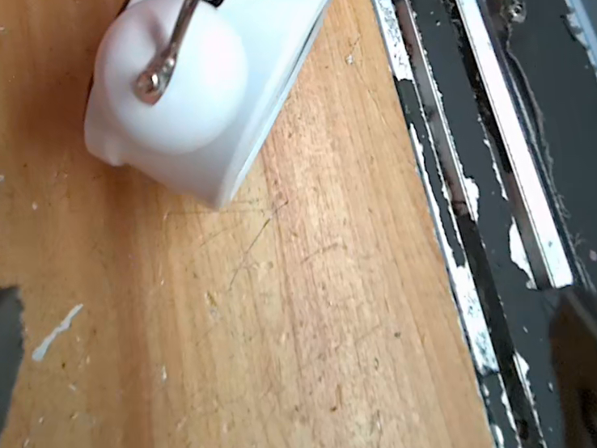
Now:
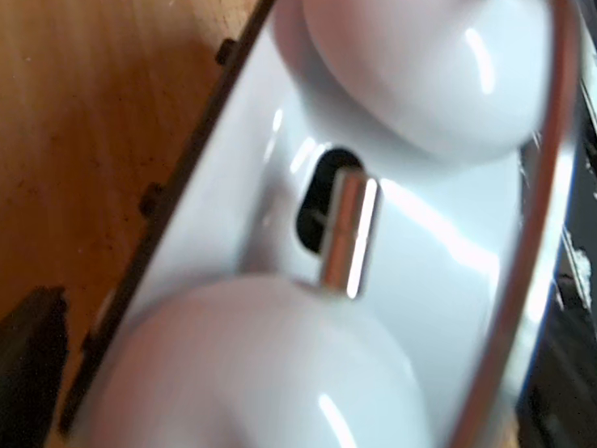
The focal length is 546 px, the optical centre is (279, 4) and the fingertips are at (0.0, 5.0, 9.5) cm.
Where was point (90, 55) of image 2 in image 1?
[114, 2]
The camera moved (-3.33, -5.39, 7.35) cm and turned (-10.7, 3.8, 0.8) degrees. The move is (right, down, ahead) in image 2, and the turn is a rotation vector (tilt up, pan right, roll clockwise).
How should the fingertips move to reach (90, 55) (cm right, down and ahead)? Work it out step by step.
In image 1: (114, 2)
Lens distortion: small
Without the rotation = (114, 2) rotated by (10.7, -3.8, -0.8) degrees = (69, -100)
Disparity in y = -100 − 55 = -155 px
Pixels from centre = -100 − 4 = -104 px
Depth = (focal length × move down − pixels from centre × move ahead) ÷ disparity = (546 × (-5.39) − (-104) × 7.35) ÷ (-155) = (-2942.94 − (-764.4)) ÷ (-155) = -2178.54 ÷ (-155) = 14.1 cm
Right of the camera = (x − centre x) × depth ÷ focal length = (90 − 279) × 14.1 ÷ 546 = -4.9 cm
Down from the camera = (y − centre y) × depth ÷ focal length = (55 − 4) × 14.1 ÷ 546 = 1.3 cm
Offset = (right, down, depth) − fingertips = (-4.9, 1.3, 14.1) − (0.0, 5.0, 9.5) = (-4.9, -3.7, 4.6) cm
Between the fingers? no
